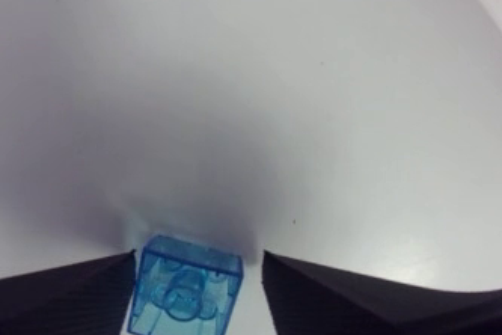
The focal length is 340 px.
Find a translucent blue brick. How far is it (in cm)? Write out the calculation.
Location: (192, 273)
Opposite edges: (137, 282), (232, 307)
Size in pixels = √((232 - 137)² + (307 - 282)²) = 98 px
Physical size ≈ 3.1 cm
Depth = focal length × physical size / size in pixels = 340 × 3.1 / 98 = 10.8 cm
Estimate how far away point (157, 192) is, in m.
0.121
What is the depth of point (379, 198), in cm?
11.5
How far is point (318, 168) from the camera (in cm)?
11.6
